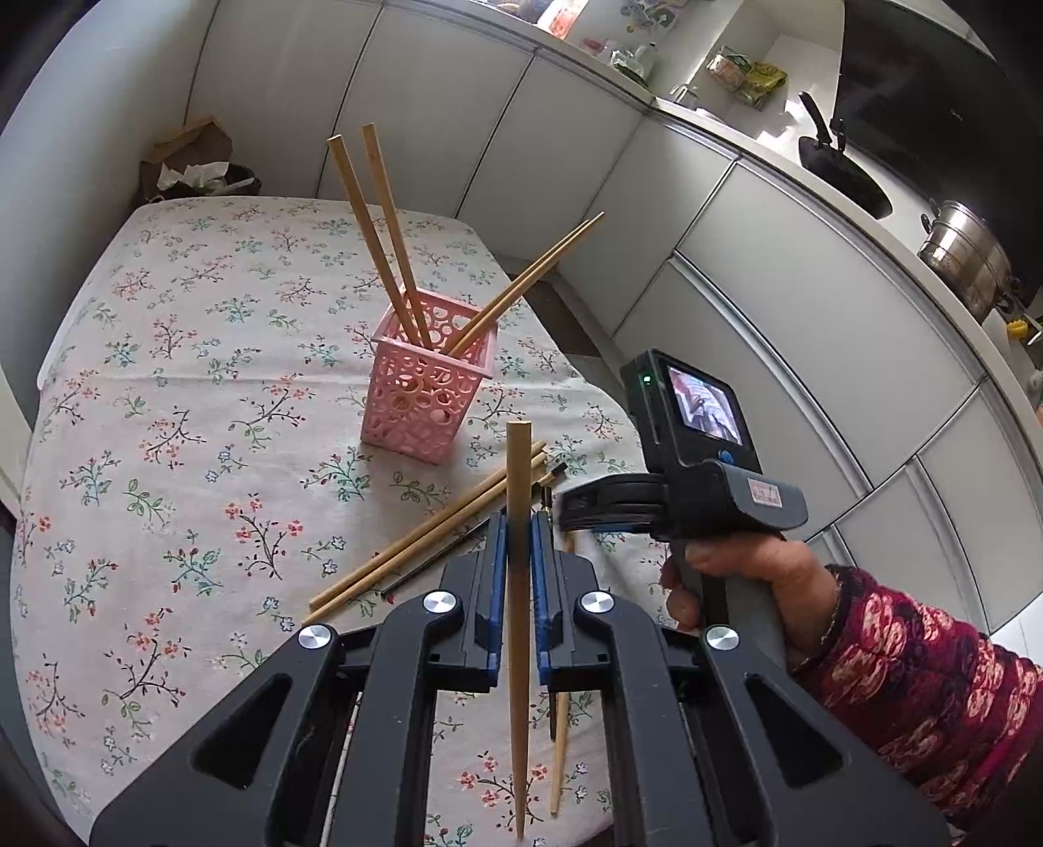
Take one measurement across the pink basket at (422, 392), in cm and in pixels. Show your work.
Real size ≈ 11.9 cm
Edges: (402, 452), (450, 298)
Size in the image = sqrt((450 - 402)^2 + (452 - 298)^2) = 161 px
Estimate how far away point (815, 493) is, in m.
0.63
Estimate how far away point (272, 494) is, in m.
0.23
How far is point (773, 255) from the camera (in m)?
0.68
